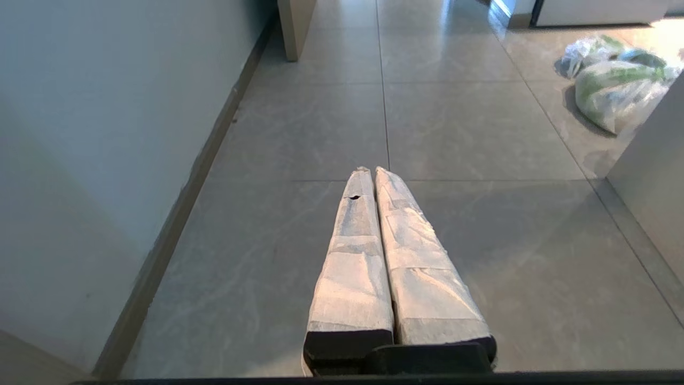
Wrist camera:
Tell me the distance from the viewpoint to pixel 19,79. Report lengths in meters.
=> Maybe 0.527 meters.
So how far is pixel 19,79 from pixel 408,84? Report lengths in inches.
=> Looks like 50.8 inches.
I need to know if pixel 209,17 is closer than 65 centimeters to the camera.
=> no
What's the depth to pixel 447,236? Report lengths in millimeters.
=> Its depth is about 940 millimeters.
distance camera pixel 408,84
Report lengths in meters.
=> Depth: 1.505 meters.
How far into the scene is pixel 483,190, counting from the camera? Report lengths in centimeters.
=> It's roughly 105.1 centimeters from the lens.
